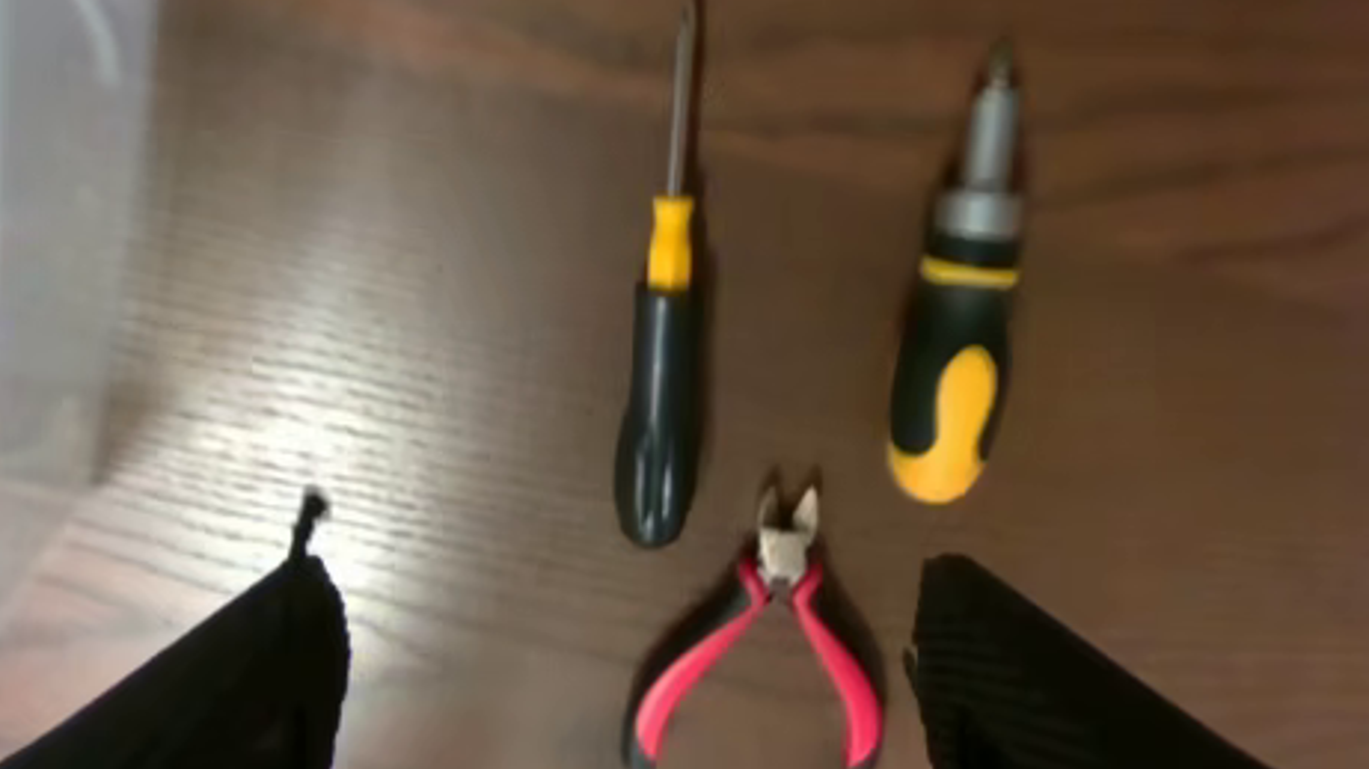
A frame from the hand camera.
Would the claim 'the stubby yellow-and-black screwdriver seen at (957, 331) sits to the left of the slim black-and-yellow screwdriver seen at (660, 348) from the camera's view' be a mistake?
yes
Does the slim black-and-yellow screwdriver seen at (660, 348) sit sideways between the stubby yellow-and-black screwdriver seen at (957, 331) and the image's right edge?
no
